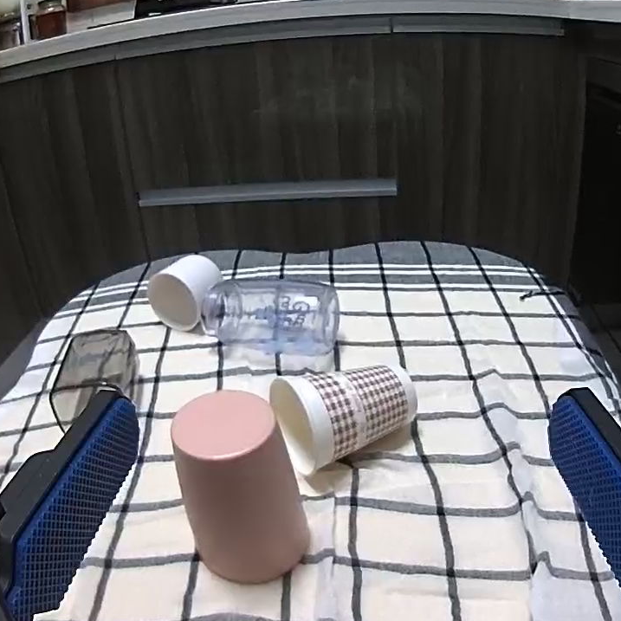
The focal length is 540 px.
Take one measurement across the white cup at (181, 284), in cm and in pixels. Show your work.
Actual size ≈ 8.4 cm
Opposite edges: (163, 322), (197, 254)
Apparent size = √((197 - 163)² + (322 - 254)²) = 76 px
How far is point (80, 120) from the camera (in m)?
1.108
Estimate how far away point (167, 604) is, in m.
0.258
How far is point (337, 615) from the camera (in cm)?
25.6
